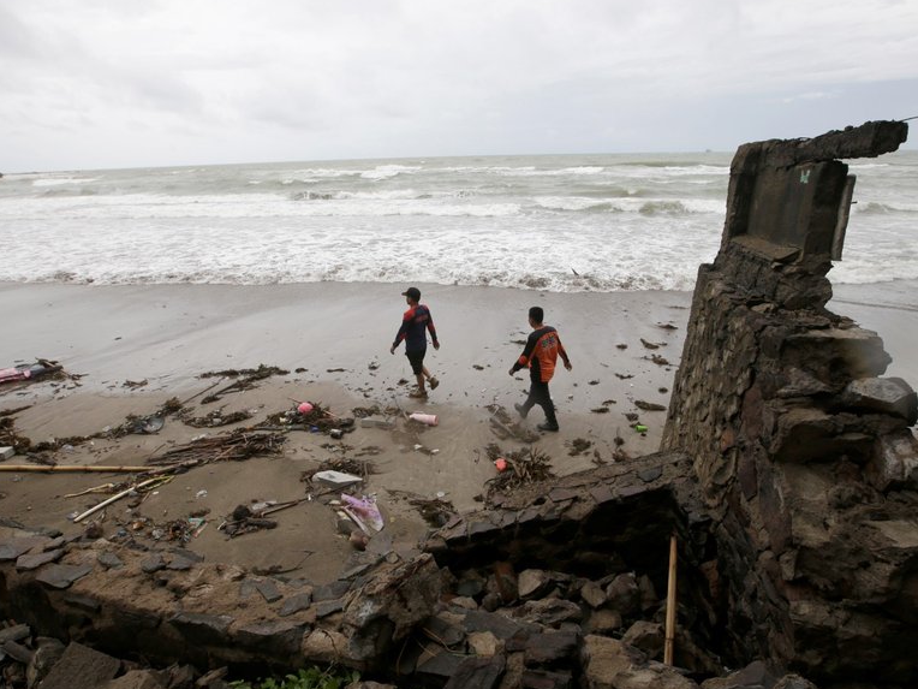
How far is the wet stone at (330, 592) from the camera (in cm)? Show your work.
Endpoints: (313, 593), (351, 587)
Real size ≈ 23.5 cm
Apparent size = √((351 - 313)² + (593 - 587)²) = 38 px
Focal length ≈ 540 px
Distance = focal length · real size / apparent size = 540 · 23.5 / 38 = 333.9 cm
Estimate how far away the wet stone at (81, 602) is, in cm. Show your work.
Endpoints: (64, 596), (100, 608)
Real size ≈ 23.5 cm
Apparent size = √((100 - 64)² + (608 - 596)²) = 38 px
Distance = focal length · real size / apparent size = 540 · 23.5 / 38 = 333.9 cm
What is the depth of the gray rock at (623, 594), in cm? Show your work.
Endpoints: (625, 573), (625, 616)
Real size ≈ 29.9 cm
Apparent size = 616 - 573 = 43 px
Distance = focal length · real size / apparent size = 540 · 29.9 / 43 = 375.5 cm
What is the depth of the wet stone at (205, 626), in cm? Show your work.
Endpoints: (169, 622), (229, 630)
Real size ≈ 34.3 cm
Apparent size = √((229 - 169)² + (630 - 622)²) = 61 px
Distance = focal length · real size / apparent size = 540 · 34.3 / 61 = 303.6 cm
